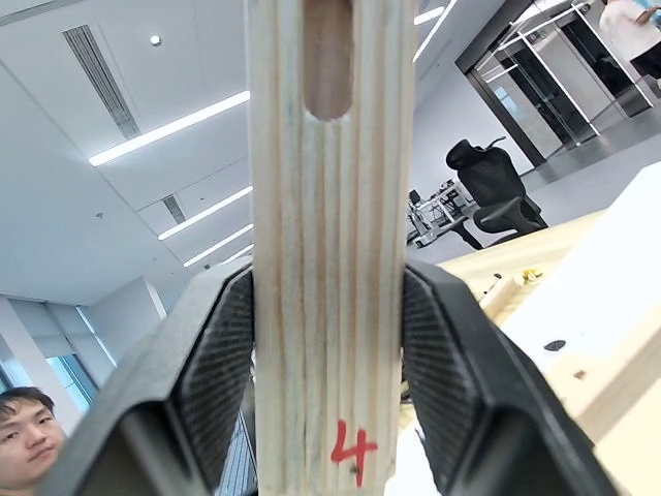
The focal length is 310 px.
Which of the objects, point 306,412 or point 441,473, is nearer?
point 441,473

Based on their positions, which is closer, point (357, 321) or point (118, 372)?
point (118, 372)

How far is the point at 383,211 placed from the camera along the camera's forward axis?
80 mm

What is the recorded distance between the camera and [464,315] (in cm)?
6.4

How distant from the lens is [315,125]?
0.076 meters

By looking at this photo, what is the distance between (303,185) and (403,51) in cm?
4.1

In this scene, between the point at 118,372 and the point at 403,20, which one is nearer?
the point at 118,372

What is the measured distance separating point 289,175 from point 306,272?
25 millimetres

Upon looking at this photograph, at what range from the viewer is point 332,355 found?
0.084 metres

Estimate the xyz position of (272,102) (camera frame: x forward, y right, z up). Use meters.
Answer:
(0.075, -0.014, 0.037)

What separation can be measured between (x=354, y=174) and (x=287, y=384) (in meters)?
0.059

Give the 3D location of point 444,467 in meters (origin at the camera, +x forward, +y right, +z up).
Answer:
(0.062, 0.023, -0.042)

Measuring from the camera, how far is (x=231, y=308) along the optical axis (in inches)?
2.91

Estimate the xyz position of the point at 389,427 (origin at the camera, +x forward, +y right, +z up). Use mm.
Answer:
(90, 17, -49)

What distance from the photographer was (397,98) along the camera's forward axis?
77mm

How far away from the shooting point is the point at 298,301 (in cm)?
8.2

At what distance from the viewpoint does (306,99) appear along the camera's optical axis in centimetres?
7.7

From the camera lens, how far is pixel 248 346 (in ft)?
0.272

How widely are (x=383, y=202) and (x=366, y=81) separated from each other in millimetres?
29

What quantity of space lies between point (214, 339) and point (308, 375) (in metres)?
0.032
